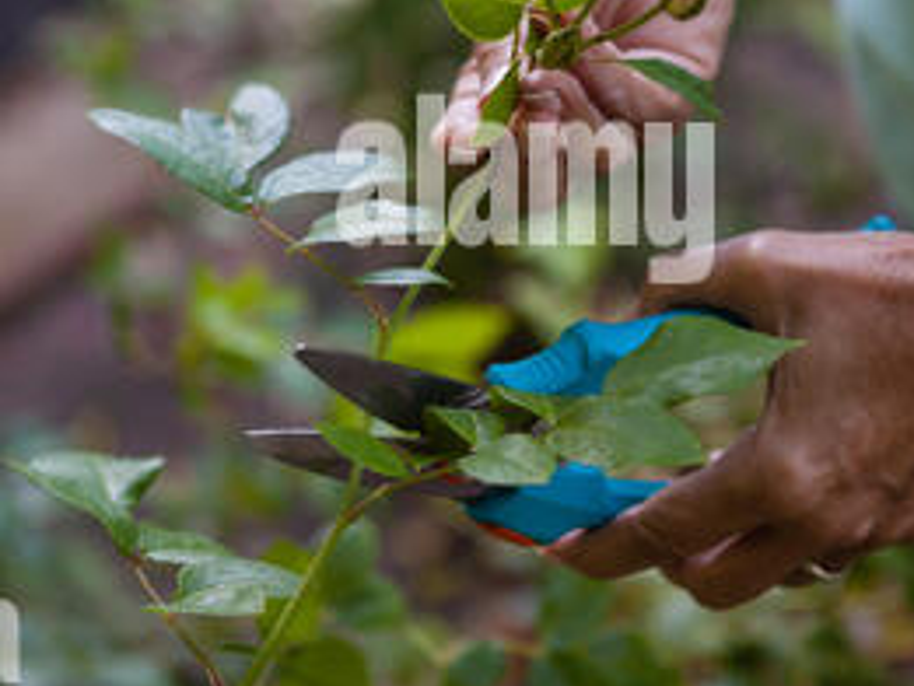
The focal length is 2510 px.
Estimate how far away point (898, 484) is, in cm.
70.5
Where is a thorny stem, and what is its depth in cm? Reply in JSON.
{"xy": [309, 572], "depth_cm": 67.9}
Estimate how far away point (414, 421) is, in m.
0.700
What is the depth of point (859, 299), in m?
0.694
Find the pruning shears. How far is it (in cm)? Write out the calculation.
Pixel: (520, 376)
Endpoints: (260, 446), (891, 229)
Span in pixels = sqrt((891 - 260)^2 + (446 - 229)^2) = 667 px
True span ≈ 19.0 cm
Depth = focal length * true span / span in pixels = 2510 * 19.0 / 667 = 71.5 cm
